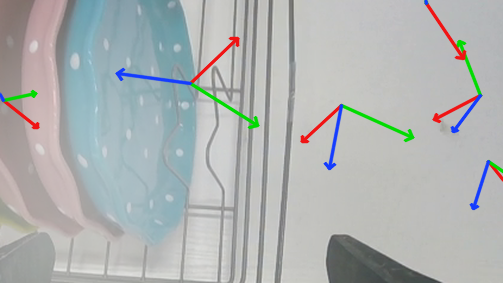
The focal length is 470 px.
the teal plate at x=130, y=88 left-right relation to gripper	Left
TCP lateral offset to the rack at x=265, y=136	Right by 56 mm
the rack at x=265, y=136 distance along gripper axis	213 mm
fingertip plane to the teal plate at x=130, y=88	161 mm
